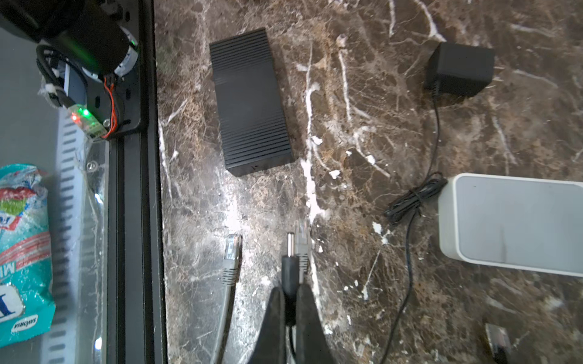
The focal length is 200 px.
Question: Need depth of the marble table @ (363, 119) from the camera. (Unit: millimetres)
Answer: 218 millimetres.

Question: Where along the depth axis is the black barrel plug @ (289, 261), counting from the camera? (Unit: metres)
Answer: 0.087 metres.

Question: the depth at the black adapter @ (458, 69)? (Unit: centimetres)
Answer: 19.3 centimetres.

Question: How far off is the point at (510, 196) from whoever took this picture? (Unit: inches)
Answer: 6.7 inches.

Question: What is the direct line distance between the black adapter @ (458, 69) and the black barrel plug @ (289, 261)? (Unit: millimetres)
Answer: 231 millimetres.

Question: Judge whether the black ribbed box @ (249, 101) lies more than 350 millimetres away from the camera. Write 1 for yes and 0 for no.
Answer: 0

